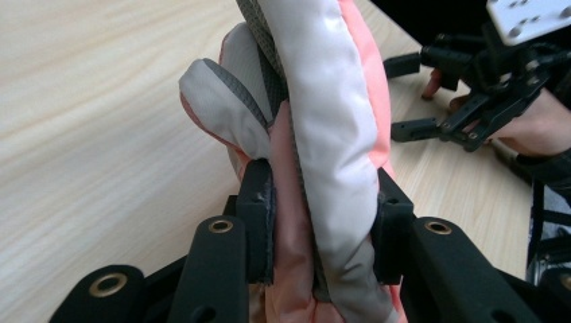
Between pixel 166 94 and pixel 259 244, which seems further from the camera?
pixel 166 94

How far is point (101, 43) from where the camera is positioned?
0.697 ft

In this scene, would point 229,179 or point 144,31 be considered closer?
point 229,179

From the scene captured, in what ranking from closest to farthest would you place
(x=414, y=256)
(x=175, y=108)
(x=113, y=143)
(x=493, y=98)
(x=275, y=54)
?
(x=414, y=256)
(x=275, y=54)
(x=113, y=143)
(x=175, y=108)
(x=493, y=98)

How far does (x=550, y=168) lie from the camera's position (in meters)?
0.299

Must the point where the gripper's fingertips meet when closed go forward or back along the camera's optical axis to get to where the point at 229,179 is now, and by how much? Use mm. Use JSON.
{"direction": "forward", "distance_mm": 91}

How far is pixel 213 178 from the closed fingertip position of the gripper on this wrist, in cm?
10.5

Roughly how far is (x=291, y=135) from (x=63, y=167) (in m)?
0.152

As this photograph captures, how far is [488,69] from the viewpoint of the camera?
0.845 ft

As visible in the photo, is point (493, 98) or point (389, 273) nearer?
point (389, 273)

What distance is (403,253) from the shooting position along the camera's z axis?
0.262ft

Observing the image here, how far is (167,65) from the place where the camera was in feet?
0.742

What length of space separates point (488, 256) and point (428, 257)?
0.887ft

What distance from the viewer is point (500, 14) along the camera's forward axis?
0.746 ft

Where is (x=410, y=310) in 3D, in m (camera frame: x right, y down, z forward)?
(0.032, 0.038, 0.073)

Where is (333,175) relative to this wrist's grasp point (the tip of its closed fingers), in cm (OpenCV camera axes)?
(0.2, -0.3, -3.8)

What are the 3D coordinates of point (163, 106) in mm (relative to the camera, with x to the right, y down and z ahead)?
(-86, -39, 209)

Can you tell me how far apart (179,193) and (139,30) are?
0.464 ft

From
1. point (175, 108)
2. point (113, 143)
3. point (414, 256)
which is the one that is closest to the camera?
point (414, 256)

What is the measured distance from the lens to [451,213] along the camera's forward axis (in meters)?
0.276

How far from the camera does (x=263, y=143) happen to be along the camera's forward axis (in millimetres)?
95

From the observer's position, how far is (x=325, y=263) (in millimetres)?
79

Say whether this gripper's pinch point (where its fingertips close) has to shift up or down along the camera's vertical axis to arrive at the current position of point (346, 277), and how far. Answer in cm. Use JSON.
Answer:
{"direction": "down", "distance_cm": 2.5}

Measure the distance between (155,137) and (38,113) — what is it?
6.7cm

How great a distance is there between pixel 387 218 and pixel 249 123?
50 mm

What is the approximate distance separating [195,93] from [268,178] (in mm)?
36

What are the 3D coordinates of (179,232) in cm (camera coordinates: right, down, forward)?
(-6.3, 4.3, 17.5)
